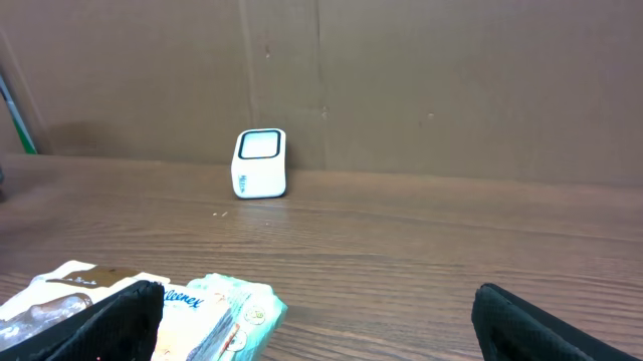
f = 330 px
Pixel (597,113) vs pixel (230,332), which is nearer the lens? pixel (230,332)
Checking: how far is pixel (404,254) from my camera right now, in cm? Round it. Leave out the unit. 40
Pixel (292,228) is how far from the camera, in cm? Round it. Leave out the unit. 47
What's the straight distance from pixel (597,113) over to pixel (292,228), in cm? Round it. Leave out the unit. 50
